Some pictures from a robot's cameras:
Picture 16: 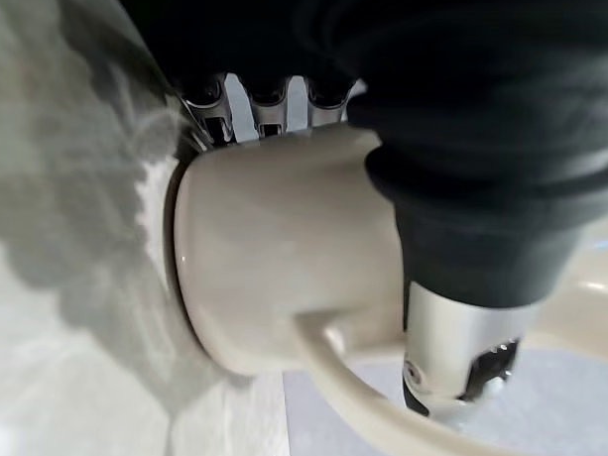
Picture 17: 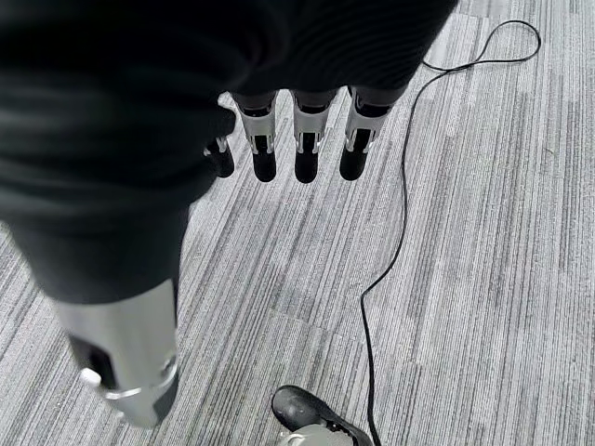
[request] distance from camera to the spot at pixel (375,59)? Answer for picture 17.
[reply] Around 0.070 meters.
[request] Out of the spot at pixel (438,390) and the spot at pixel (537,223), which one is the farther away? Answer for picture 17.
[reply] The spot at pixel (537,223), it's more distant.
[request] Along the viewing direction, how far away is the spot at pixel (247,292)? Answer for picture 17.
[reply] Maybe 0.633 meters.
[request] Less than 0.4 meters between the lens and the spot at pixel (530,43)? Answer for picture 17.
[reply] Nope.
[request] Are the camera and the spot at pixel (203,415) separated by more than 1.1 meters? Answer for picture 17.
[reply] Nope.
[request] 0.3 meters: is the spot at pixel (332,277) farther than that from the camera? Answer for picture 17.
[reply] Yep.
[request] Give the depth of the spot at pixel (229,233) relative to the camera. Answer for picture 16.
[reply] Approximately 0.093 meters.
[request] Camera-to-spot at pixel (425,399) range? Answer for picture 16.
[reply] Depth: 0.078 meters.
